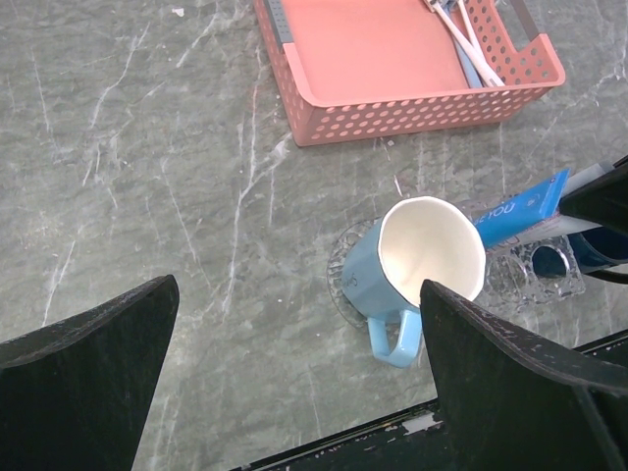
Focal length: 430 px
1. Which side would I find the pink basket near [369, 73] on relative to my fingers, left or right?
Should be right.
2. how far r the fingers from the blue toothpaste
Around 216 mm to the blue toothpaste.
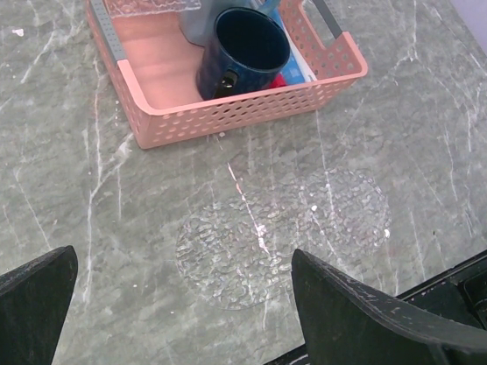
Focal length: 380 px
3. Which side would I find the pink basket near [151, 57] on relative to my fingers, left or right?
Should be left.
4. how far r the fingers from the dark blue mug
Around 376 mm to the dark blue mug.
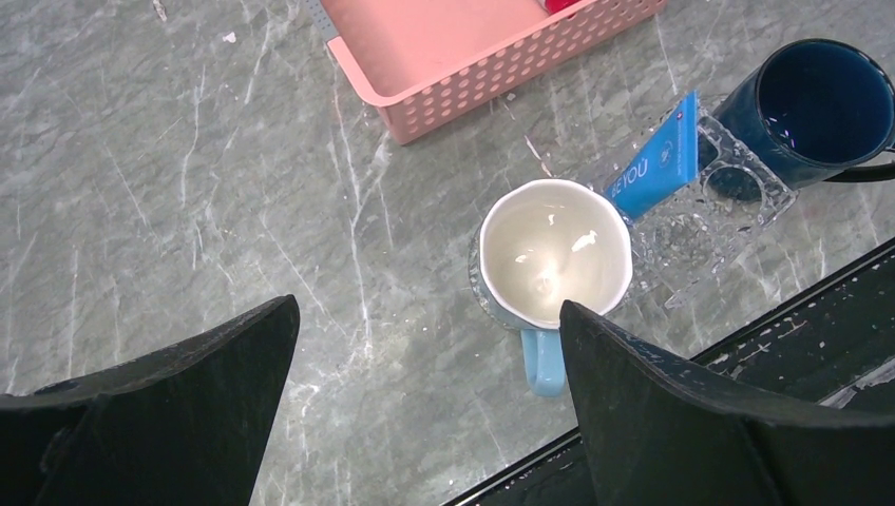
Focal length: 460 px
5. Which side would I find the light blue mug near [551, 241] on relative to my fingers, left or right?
Should be right.
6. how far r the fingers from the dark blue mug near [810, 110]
Around 354 mm to the dark blue mug near [810, 110].
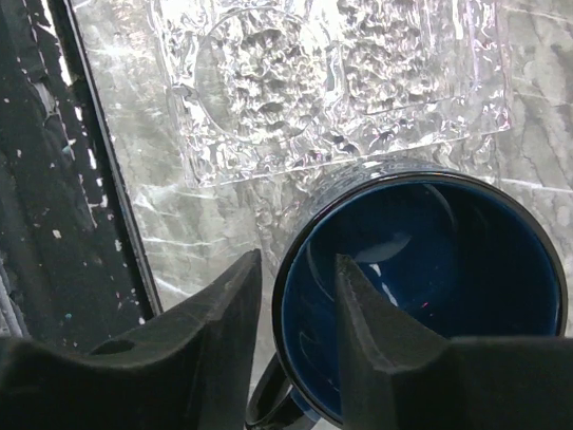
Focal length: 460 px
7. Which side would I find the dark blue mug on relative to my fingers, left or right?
Should be right.
